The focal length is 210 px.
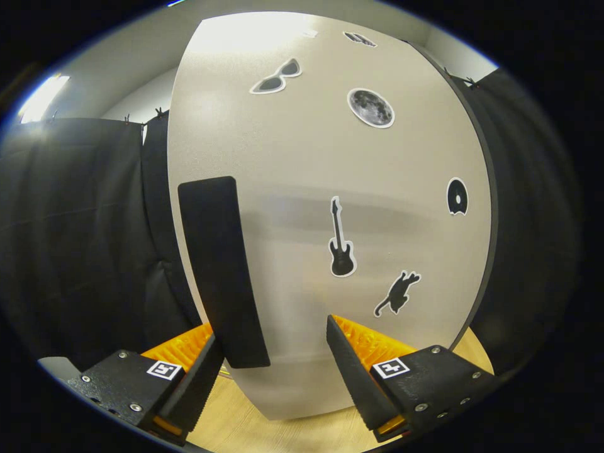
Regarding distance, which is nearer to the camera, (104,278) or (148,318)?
(104,278)

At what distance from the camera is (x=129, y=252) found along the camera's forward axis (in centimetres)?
78.0

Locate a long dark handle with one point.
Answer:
(219, 270)

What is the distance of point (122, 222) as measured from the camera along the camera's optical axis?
2.524ft

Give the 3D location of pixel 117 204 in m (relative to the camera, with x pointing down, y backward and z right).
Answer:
(-0.147, -0.749, -0.949)

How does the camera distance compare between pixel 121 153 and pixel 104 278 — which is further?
pixel 121 153

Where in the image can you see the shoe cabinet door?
[304,157]

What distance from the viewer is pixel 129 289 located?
73.2 centimetres

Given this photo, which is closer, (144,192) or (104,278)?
(104,278)

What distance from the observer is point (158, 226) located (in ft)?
2.880

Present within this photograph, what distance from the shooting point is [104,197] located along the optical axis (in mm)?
680

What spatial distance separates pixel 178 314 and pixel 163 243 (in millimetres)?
466

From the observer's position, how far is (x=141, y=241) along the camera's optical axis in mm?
845

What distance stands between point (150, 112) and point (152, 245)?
3.288ft

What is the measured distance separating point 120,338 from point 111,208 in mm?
794

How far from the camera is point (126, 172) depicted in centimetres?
80.3

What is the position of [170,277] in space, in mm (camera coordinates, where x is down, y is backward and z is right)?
(303, -893, -686)

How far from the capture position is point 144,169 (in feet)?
2.878

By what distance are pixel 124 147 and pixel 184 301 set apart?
108.9 cm
